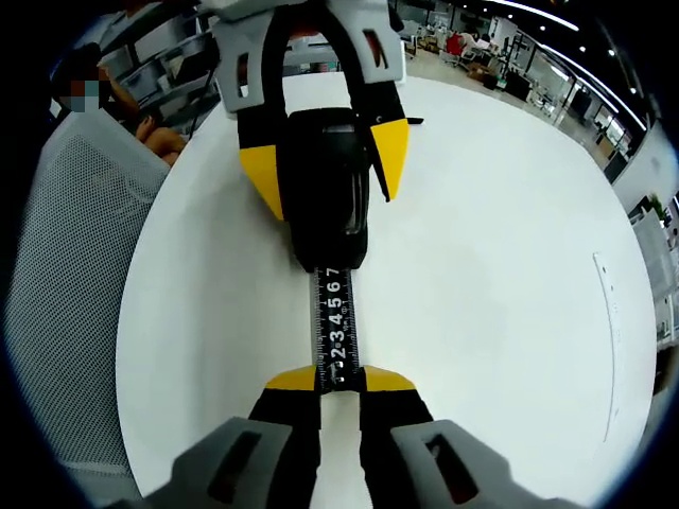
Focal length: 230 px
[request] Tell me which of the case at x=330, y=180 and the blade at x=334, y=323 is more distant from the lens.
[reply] The blade.
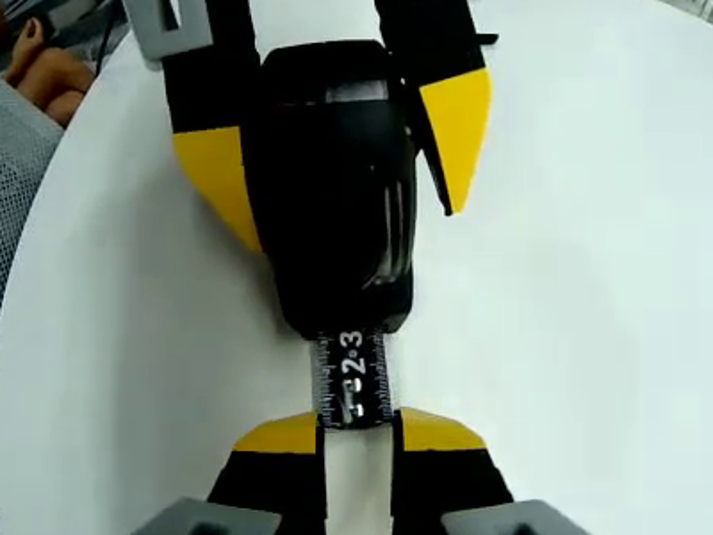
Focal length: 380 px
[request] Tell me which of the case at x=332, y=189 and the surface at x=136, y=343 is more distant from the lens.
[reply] The surface at x=136, y=343.
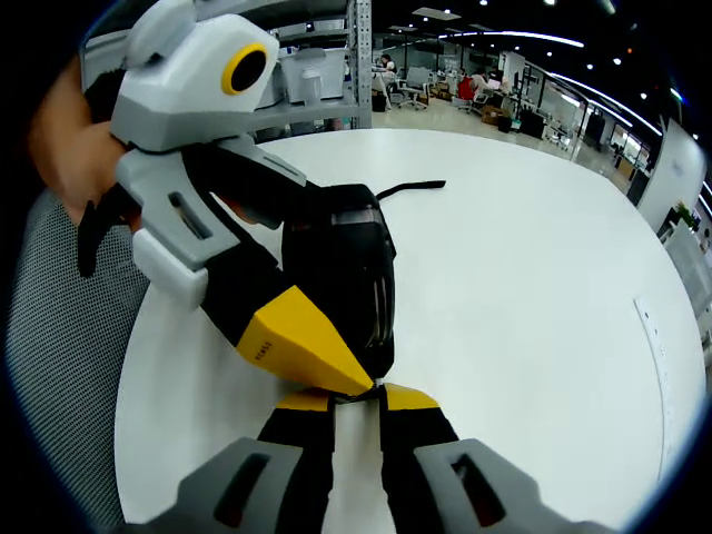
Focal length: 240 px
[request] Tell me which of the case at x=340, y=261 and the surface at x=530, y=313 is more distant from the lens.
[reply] The surface at x=530, y=313.
